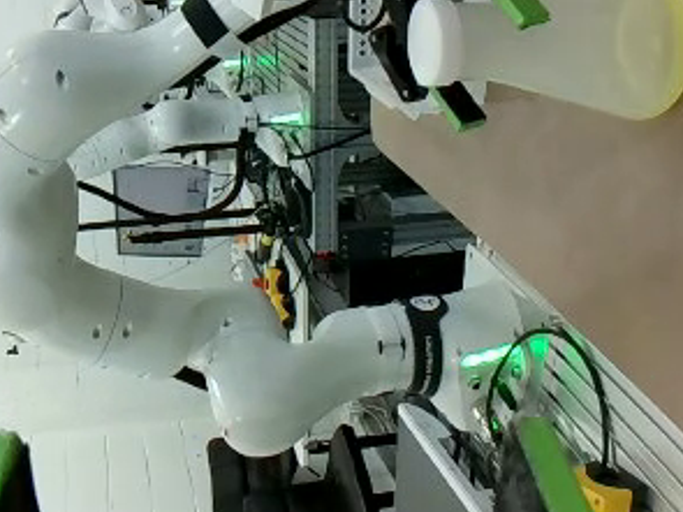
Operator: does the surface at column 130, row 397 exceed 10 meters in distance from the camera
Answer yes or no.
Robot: no
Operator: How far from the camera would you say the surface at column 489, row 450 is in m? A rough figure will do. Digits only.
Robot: 1.1
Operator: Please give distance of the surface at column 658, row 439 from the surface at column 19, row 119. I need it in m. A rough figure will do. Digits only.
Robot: 0.7
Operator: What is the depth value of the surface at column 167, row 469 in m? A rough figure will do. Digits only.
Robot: 3.7
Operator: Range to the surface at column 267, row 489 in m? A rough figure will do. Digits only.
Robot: 3.0
